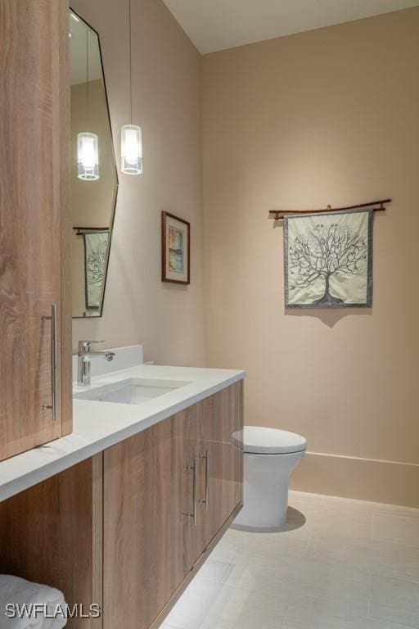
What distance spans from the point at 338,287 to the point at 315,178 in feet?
2.24

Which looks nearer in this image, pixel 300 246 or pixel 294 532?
pixel 294 532

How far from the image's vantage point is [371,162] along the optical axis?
2.71 metres

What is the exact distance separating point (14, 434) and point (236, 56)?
293 centimetres

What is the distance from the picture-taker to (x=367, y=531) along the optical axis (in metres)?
2.37

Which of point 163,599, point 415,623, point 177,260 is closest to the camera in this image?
point 163,599

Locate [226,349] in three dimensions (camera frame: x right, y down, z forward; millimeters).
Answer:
(111, 230, 3053)

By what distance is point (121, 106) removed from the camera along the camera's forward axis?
209cm

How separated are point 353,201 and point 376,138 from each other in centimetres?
38

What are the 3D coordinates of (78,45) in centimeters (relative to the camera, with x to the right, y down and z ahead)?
(-50, -103, 177)

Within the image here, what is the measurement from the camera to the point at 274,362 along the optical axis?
2.93m

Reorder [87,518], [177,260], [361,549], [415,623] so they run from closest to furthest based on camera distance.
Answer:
[87,518] → [415,623] → [361,549] → [177,260]

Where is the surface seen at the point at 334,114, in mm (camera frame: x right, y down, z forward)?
(752, -1205, 2781)

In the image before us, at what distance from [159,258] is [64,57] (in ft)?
4.89

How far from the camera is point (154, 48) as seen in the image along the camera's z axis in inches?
95.0

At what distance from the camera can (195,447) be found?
1.42 metres

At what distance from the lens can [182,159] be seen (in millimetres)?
2754

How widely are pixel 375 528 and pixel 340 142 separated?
7.14 feet

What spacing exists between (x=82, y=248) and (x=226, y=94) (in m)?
1.83

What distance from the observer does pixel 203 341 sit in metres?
3.08

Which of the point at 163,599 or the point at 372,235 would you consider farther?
the point at 372,235

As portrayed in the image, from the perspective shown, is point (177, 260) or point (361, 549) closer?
point (361, 549)

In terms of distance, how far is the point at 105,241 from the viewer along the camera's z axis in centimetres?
194
